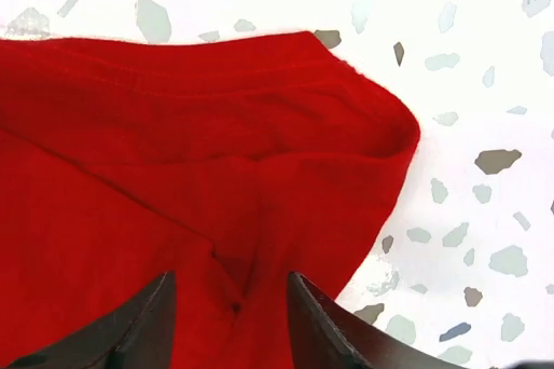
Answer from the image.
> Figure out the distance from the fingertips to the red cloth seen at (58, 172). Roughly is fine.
I'd put it at 94 millimeters.
